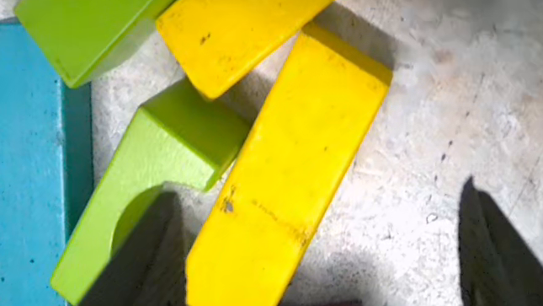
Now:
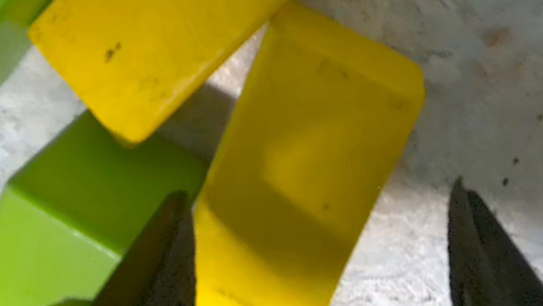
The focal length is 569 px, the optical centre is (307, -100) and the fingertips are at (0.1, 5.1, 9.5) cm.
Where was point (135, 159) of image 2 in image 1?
[210, 111]
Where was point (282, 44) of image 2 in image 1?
[306, 48]
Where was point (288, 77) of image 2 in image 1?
[308, 68]
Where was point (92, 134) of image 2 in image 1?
[185, 91]
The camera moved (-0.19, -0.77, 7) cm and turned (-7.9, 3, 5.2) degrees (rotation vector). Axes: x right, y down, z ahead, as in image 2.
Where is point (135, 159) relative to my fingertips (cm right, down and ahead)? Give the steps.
Same point in image 1: (210, 111)
Lens distortion: small
With the camera's turn undone = (210, 111) rotated by (7.9, -3, -5.2) degrees = (199, 36)
Parallax in y = 36 − 159 = -123 px
Pixels from centre = 36 − (-100) = 136 px
Depth = (focal length × move down − pixels from centre × move ahead) ÷ parallax = (569 × (-0.77) − 136 × 7) ÷ (-123) = (-438.13 − 952) ÷ (-123) = -1390.13 ÷ (-123) = 11.3 cm
Right of the camera ≈ -3.4 cm
Down from the camera ≈ 4.8 cm
From the fingertips = (right, down, depth) − fingertips = (-3.4, 4.8, 11.3) − (0.1, 5.1, 9.5) = (-3.5, -0.3, 1.8) cm
Between the fingers? no
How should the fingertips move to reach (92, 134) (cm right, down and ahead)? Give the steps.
Same point in image 1: (185, 91)
Lens distortion: small
With the camera's turn undone = (185, 91) rotated by (7.9, -3, -5.2) degrees = (173, 20)
Parallax in y = 20 − 134 = -114 px
Pixels from centre = 20 − (-100) = 120 px
Depth = (focal length × move down − pixels from centre × move ahead) ÷ parallax = (569 × (-0.77) − 120 × 7) ÷ (-114) = (-438.13 − 840) ÷ (-114) = -1278.13 ÷ (-114) = 11.2 cm
Right of the camera ≈ -4.3 cm
Down from the camera ≈ 4.3 cm
From the fingertips = (right, down, depth) − fingertips = (-4.3, 4.3, 11.2) − (0.1, 5.1, 9.5) = (-4.4, -0.8, 1.7) cm
Between the fingers? no
